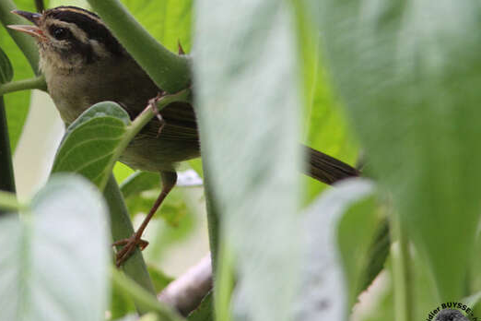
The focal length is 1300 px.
[request] How long is the small bird near (129, 86), measured along its longest visible side? Report lengths in mm.
[reply] Around 120 mm
[request] How far is the small bird near (129, 86) from where the picture was taken? Report lengths in mm.
[reply] Around 430 mm
